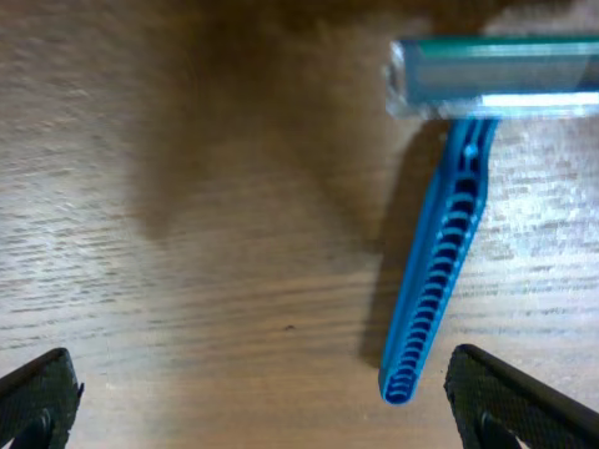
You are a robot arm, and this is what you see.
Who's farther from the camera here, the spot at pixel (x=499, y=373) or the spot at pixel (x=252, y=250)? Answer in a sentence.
The spot at pixel (x=252, y=250) sits farther back.

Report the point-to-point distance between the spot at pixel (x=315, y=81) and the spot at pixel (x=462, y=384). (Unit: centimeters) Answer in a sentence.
That's roughly 7.3 centimeters.

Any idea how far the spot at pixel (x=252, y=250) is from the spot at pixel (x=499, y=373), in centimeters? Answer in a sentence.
I'd say 6.1 centimeters.

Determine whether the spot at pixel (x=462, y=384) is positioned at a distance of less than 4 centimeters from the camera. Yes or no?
no

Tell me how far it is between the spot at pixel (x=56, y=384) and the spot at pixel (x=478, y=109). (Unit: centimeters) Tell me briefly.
Somewhere around 9.7 centimeters.

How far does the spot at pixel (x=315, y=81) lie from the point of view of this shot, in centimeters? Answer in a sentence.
It's about 8.0 centimeters away.

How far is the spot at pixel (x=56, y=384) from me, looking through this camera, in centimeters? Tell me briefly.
8.3 centimeters.

